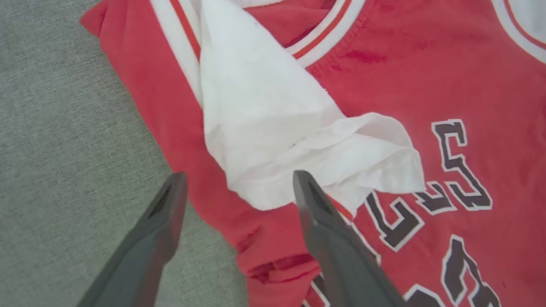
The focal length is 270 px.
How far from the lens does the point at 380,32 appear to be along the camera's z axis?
152mm

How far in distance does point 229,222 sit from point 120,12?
10.9 centimetres

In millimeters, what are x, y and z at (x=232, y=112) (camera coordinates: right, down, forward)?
(-17, -18, 114)

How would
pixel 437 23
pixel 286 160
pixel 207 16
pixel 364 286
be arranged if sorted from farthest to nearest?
pixel 437 23 → pixel 286 160 → pixel 207 16 → pixel 364 286

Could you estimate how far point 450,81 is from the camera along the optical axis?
0.554ft

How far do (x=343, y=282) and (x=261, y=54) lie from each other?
0.090 metres

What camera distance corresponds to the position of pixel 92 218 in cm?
13.7

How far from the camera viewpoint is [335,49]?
5.82 inches

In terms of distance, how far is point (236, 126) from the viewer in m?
0.116

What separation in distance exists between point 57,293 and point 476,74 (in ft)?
0.915

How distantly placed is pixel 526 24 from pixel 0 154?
330 mm

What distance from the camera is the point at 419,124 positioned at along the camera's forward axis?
0.540ft

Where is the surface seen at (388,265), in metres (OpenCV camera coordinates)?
(0.060, 0.058, 0.147)

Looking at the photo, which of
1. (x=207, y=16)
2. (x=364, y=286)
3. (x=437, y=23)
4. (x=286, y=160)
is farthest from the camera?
(x=437, y=23)

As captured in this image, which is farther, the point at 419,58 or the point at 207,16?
the point at 419,58

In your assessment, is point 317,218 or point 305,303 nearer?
point 317,218

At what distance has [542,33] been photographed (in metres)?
0.182

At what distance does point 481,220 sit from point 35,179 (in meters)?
0.260

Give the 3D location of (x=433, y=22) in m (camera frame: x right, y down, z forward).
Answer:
(0.095, -0.078, 0.159)

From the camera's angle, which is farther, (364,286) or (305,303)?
(305,303)

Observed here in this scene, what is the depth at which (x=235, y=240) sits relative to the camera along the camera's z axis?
135 millimetres

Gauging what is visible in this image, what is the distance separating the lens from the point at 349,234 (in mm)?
75

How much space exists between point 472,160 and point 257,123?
14.5 cm
